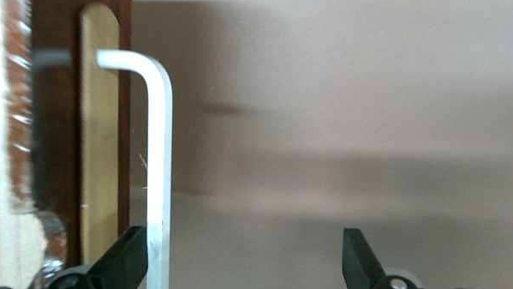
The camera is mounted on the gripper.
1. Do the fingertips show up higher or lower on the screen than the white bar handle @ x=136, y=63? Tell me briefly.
The fingertips are lower in the image.
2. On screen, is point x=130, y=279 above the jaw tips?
No.
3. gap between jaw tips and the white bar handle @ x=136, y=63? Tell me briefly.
The white bar handle @ x=136, y=63 sits 9.7 cm from the gripper's fingertips.
